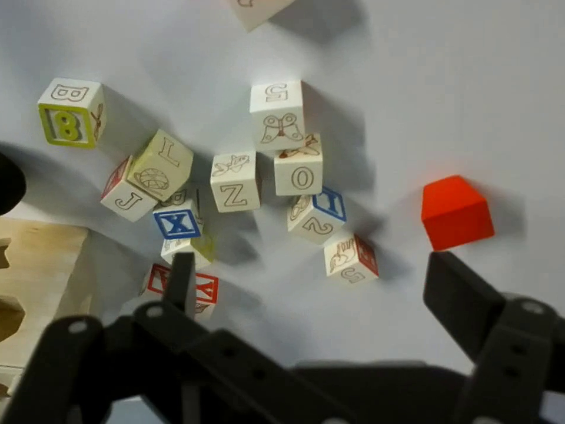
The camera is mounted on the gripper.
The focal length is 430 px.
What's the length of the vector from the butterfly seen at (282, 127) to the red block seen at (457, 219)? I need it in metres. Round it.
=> 0.14 metres
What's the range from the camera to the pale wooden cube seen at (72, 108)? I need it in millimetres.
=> 252 millimetres
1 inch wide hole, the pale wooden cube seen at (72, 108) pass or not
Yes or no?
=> no
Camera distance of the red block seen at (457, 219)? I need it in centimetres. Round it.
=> 29 centimetres
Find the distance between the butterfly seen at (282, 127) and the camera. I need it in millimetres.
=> 255 millimetres
